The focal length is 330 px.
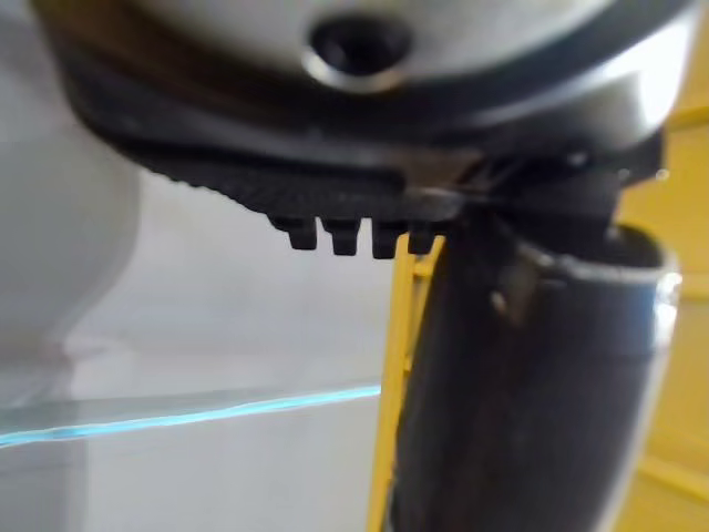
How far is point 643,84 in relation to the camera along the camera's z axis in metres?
0.046

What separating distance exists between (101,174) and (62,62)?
0.170 m

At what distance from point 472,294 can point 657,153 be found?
34mm

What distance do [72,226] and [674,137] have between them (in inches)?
10.96

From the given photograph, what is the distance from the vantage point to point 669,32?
0.039 meters

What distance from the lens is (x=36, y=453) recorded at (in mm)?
165

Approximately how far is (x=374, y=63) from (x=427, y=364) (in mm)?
52

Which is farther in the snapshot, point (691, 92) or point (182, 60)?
point (691, 92)

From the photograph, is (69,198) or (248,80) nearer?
(248,80)

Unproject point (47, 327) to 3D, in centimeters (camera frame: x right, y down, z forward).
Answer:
(-16.3, 2.3, 16.6)

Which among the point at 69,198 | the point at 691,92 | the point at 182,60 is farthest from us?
the point at 69,198

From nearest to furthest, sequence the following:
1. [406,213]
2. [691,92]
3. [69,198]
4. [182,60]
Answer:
[182,60]
[406,213]
[691,92]
[69,198]

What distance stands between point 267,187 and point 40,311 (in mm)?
180

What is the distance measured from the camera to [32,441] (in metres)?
0.164

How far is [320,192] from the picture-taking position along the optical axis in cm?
6.4

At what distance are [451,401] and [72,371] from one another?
0.685 feet

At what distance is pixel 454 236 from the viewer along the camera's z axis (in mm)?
65

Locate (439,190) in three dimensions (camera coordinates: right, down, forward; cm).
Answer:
(1.3, -1.7, 6.0)

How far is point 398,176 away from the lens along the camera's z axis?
0.059 m

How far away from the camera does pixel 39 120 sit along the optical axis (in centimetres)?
15.6

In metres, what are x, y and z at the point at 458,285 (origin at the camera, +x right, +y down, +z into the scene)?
(0.017, 0.000, 0.063)

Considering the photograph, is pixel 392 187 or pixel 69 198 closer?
pixel 392 187

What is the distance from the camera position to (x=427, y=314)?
69 mm
